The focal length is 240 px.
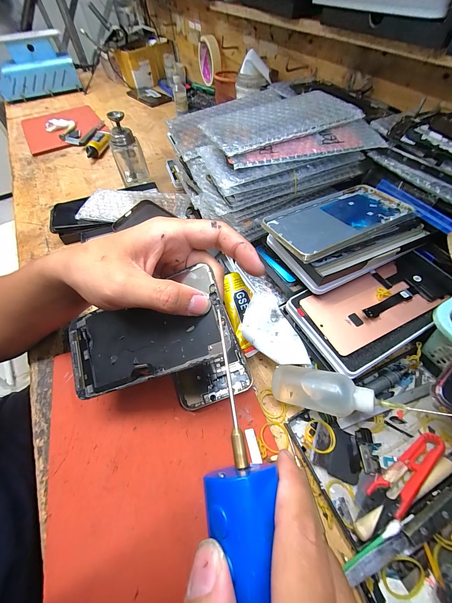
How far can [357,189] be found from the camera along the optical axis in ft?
1.005

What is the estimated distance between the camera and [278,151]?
0.255 metres

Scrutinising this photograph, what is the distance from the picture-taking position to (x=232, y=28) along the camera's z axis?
1.703ft

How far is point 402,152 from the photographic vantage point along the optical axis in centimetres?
26.1

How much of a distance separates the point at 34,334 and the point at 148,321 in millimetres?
163

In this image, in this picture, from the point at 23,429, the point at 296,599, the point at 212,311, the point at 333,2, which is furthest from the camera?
the point at 23,429

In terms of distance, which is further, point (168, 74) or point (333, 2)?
point (168, 74)

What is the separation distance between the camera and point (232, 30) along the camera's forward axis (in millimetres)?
524

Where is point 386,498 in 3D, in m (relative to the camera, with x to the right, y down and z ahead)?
(0.129, 0.159, 0.191)

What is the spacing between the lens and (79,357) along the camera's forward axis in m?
0.221

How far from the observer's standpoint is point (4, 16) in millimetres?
1188

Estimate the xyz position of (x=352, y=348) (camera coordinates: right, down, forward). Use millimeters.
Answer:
(124, 46, 231)

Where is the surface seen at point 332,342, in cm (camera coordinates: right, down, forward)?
(10.6, 4.1, 23.6)

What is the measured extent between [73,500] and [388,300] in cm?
35.9

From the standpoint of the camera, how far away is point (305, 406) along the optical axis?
0.223 meters

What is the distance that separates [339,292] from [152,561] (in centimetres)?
29.3

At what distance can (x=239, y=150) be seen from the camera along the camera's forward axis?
0.804 ft

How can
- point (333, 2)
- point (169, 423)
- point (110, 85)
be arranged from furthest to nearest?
1. point (110, 85)
2. point (333, 2)
3. point (169, 423)

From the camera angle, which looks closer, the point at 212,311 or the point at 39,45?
the point at 212,311

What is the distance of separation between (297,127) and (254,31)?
0.405 m

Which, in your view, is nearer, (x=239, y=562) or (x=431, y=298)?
(x=239, y=562)

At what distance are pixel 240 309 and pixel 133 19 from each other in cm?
119.0

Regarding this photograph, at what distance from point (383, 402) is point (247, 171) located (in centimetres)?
25.1
